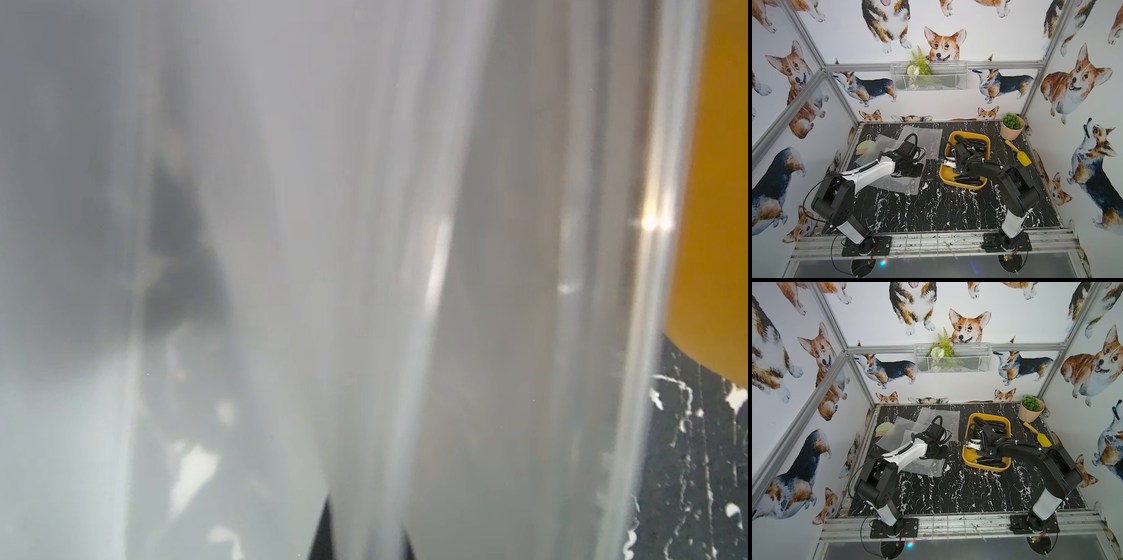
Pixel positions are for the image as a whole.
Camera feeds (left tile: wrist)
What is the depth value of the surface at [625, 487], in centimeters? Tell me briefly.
The surface at [625, 487] appears at a camera distance of 20.1 cm.
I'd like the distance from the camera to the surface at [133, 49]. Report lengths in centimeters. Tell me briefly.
The camera sees the surface at [133, 49] at a depth of 11.3 cm.
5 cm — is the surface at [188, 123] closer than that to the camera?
no
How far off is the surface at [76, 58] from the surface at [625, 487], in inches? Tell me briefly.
The surface at [76, 58] lies at a distance from the surface at [625, 487] of about 9.4 in.
